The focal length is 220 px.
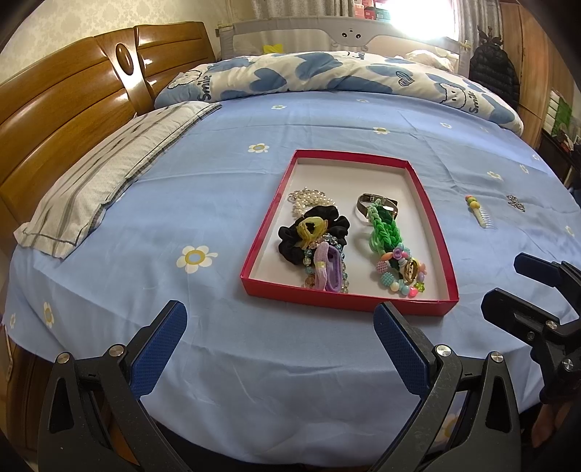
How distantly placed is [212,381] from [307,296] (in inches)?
4.50

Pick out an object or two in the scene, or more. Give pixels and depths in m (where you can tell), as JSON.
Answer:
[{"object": "purple hair tie", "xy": [332, 269]}, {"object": "green woven bracelet", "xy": [385, 232]}, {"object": "blue bedsheet", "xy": [203, 203], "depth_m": 0.336}, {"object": "pearl strand", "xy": [309, 198]}, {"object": "beaded bracelet", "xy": [403, 274]}, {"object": "watch", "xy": [362, 204]}]

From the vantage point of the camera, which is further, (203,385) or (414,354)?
(203,385)

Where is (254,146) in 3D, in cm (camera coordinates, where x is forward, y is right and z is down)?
(46.6, -5.7, -20.6)

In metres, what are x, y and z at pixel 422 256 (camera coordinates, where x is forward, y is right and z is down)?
(0.229, 0.170, 0.021)

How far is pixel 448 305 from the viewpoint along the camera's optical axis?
15.8 cm

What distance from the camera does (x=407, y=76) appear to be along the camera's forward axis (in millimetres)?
672

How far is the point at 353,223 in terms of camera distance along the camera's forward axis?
278 mm

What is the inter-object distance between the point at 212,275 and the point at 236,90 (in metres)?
0.85

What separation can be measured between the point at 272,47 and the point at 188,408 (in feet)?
6.23

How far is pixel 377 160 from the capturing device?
36.2cm

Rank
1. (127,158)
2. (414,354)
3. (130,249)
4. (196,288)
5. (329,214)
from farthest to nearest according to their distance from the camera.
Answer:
(127,158) > (130,249) > (329,214) > (196,288) > (414,354)

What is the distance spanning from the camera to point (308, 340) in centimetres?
17.9

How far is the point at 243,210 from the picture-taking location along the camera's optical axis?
31.5 cm

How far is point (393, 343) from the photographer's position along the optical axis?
0.09 metres

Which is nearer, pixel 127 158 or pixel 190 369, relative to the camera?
pixel 190 369

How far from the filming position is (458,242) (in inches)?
9.35

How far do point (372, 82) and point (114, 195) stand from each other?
98.2 cm
